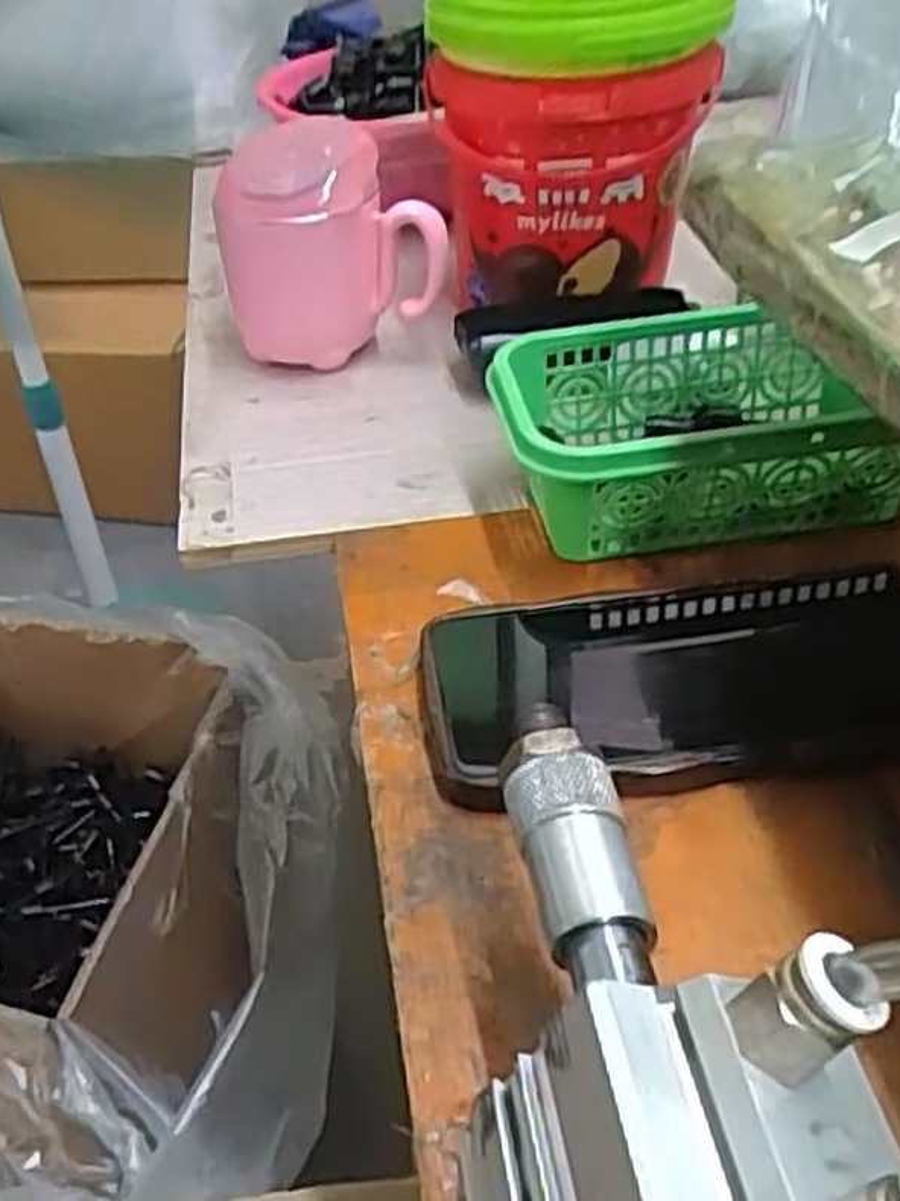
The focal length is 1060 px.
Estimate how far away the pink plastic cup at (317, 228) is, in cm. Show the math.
Edges: (331, 115), (331, 371)
True size ≈ 12.6 cm
Size in pixels = 371 - 115 = 256 px
Depth = focal length · true size / size in pixels = 1060 · 12.6 / 256 = 52.2 cm
